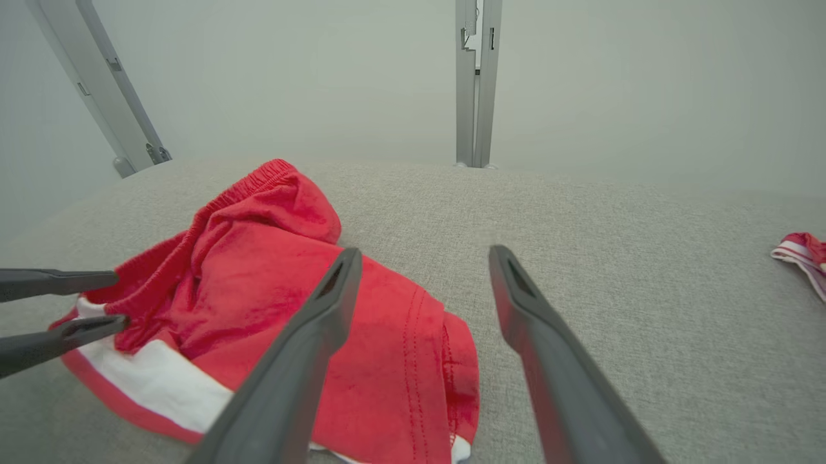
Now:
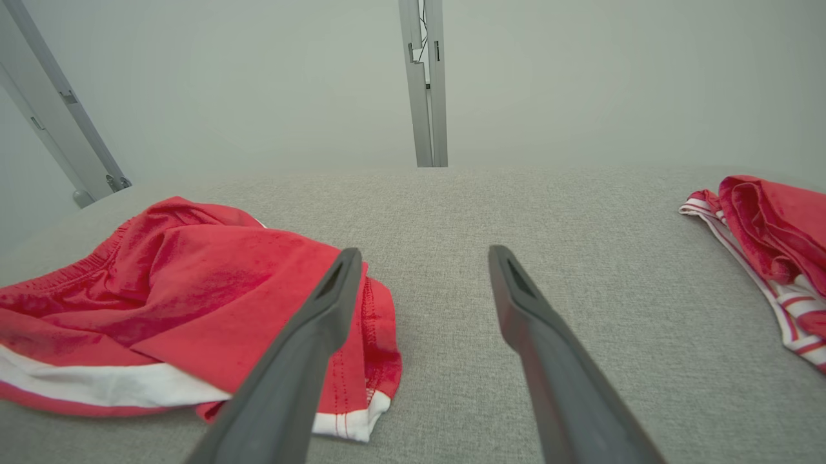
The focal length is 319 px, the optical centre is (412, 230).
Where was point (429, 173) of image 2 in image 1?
[476, 175]
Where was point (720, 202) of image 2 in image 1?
[824, 251]
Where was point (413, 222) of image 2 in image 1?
[459, 236]
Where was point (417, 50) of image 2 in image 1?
[470, 36]
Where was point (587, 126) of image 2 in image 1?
[651, 133]
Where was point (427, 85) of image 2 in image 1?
[477, 71]
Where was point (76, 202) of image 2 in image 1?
[116, 168]
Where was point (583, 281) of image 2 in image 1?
[662, 336]
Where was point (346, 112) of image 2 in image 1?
[387, 98]
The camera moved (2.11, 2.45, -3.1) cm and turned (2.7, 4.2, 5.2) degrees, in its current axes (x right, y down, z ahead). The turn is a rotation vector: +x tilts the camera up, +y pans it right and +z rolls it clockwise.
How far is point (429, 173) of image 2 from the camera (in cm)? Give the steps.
Match in image 1: (476, 175)
Lens distortion: small
Corrected for the turn = (476, 175) rotated by (-2.7, -4.2, -5.2) degrees = (447, 186)
Disparity in x = 447 - 429 = 18 px
Pixels from centre = 447 - 412 = 35 px
Depth = (focal length * move right - pixels from centre * move ahead) / disparity = (319 * 2.11 - 35 * (-3.1)) / 18 = (673.09 - (-108.5)) / 18 = 781.59 / 18 = 43.4 cm
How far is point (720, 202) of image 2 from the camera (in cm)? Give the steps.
Match in image 1: (824, 251)
Lens distortion: too large to triangulate
Depth: about 26.3 cm
